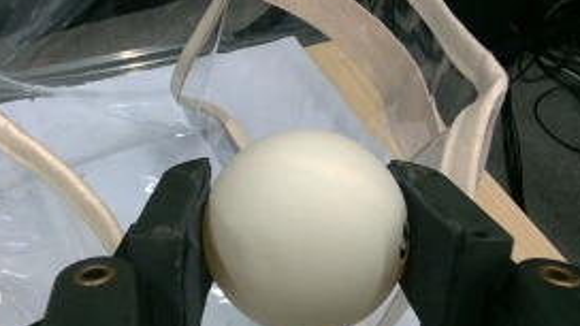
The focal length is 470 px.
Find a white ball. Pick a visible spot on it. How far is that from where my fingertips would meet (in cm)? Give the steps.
Where the fingertips would meet: pixel (298, 197), depth: about 11.2 cm
White ball: pixel (303, 243), depth: about 7.8 cm
Forward = object depth - fingertip depth = 7.8 - 11.2 = -3.4 cm
Right of the fingertips: about -0.2 cm
Down from the fingertips: about 0.6 cm
Distance = sqrt(forward^2 + right^2 + down^2) = sqrt((-3.4)^2 + (-0.2)^2 + 0.6^2) = 3.5 cm
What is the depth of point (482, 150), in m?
0.130
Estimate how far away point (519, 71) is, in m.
1.515
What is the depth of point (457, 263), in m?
0.070
